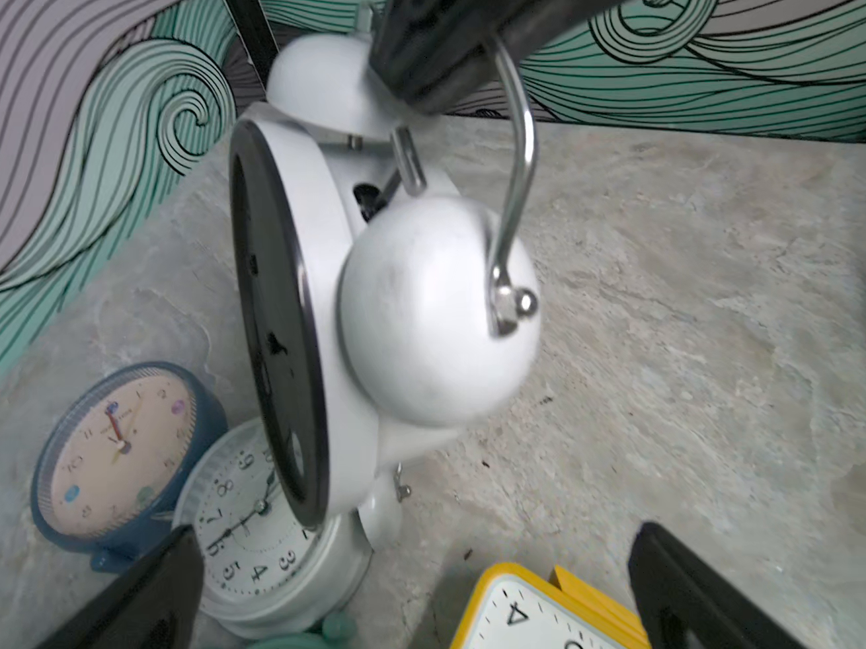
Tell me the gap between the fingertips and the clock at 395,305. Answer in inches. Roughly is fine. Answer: 2
